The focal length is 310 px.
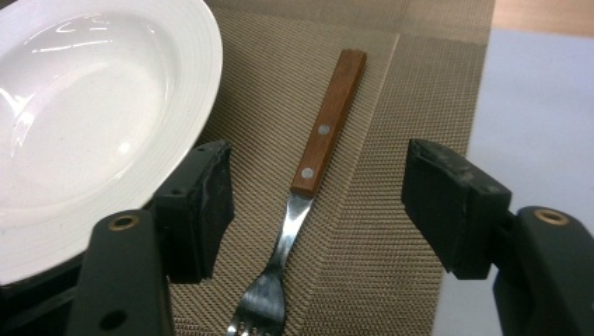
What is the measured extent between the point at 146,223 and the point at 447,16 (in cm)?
22.3

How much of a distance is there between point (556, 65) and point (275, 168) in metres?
0.173

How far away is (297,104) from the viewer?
190 millimetres

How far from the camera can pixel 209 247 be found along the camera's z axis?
8.0 cm

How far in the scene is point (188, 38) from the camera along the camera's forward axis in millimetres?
184

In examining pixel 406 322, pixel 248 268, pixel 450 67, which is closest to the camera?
pixel 406 322

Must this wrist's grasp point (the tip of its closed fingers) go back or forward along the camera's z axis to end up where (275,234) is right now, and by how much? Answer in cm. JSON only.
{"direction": "forward", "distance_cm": 4.4}

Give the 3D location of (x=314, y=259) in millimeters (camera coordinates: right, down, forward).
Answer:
(9, 45, 148)

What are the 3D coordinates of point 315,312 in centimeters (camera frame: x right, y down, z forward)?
(0.9, 6.6, 13.8)

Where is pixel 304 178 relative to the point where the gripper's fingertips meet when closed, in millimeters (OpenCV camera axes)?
(-5, -1, 44)

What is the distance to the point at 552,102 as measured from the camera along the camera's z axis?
0.165 meters

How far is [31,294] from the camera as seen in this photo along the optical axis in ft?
0.213

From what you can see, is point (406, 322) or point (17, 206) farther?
point (17, 206)

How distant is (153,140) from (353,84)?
11.7 centimetres

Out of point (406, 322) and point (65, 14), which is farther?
point (65, 14)

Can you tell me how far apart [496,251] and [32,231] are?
19.1 cm

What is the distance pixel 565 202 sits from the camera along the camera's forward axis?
0.466ft

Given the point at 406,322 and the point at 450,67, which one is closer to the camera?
the point at 406,322

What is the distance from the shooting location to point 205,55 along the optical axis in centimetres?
17.1

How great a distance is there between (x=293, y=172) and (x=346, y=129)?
4.0 centimetres

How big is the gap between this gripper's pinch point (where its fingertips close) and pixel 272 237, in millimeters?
57

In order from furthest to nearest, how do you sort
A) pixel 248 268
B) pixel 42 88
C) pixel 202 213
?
pixel 42 88, pixel 248 268, pixel 202 213

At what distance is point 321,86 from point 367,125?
0.041 meters

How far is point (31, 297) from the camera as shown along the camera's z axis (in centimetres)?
6.5

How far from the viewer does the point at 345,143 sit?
0.173m

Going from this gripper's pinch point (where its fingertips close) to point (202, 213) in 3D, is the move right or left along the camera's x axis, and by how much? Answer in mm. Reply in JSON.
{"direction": "left", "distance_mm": 32}

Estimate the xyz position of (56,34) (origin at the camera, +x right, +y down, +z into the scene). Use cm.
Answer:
(-17.4, -9.7, 21.9)
